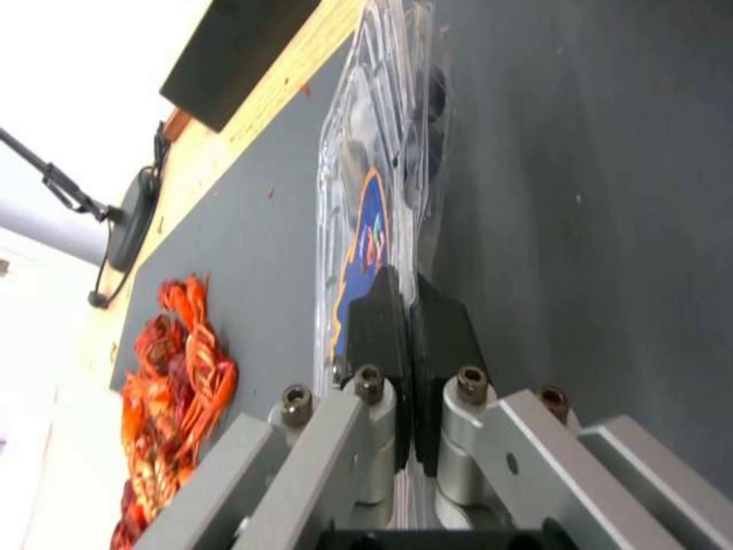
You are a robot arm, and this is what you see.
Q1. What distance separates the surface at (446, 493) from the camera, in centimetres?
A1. 9.8

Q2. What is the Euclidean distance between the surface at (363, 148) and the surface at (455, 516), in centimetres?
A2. 10.9

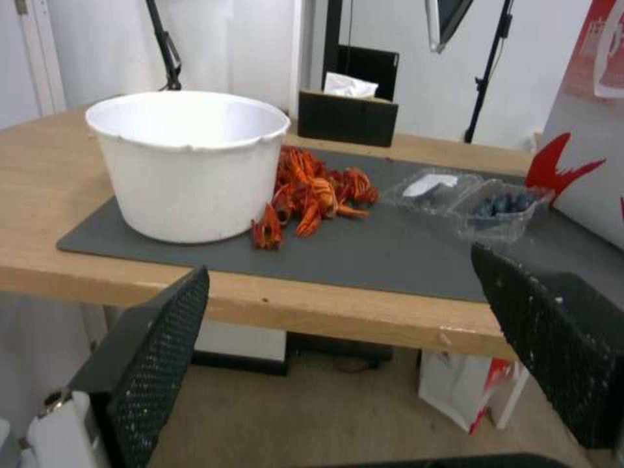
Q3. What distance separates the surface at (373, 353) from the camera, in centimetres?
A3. 130.1

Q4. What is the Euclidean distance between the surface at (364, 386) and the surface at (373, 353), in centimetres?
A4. 10.8

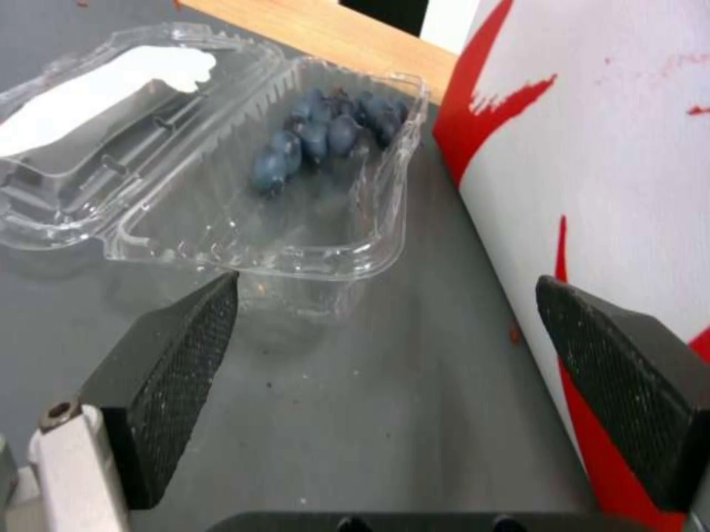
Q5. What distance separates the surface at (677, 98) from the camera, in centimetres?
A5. 11.0

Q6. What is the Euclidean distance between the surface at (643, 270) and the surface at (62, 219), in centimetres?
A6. 22.5

